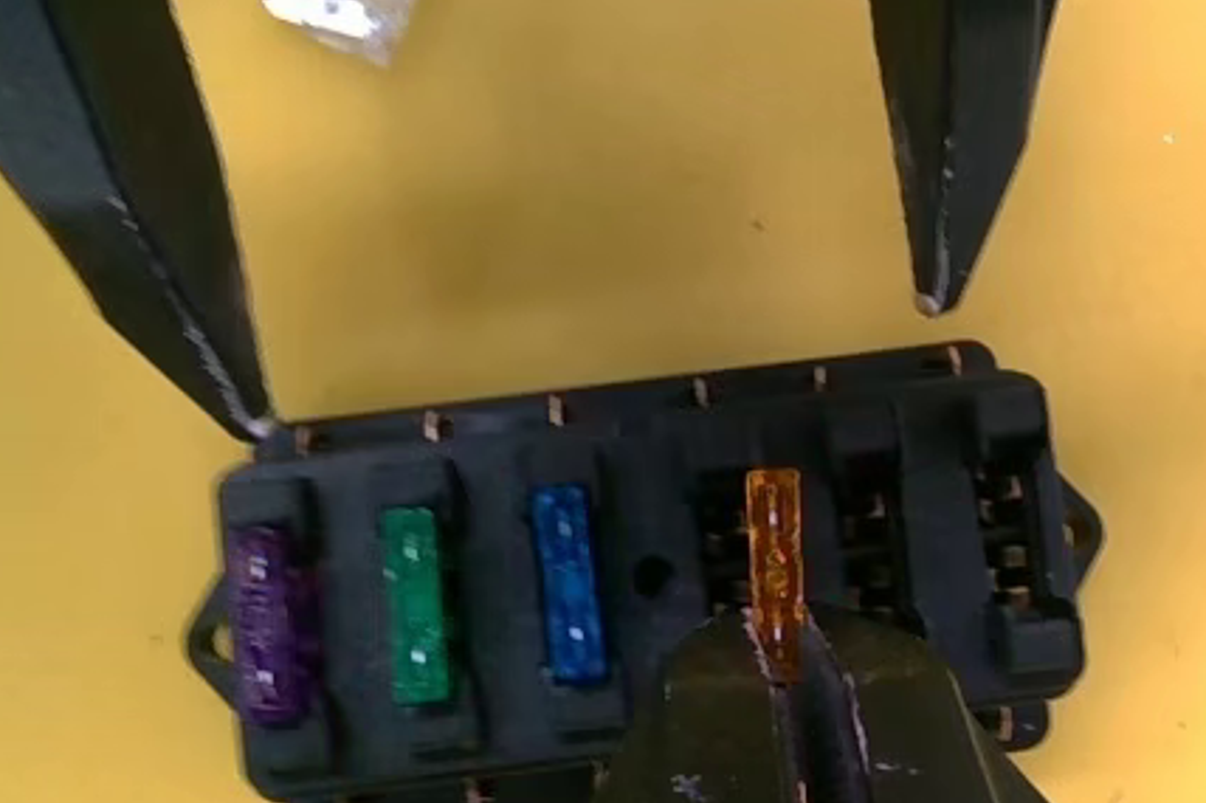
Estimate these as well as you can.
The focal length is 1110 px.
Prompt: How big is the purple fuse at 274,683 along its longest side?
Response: 2.1 cm

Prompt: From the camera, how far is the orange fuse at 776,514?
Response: 10.8 cm

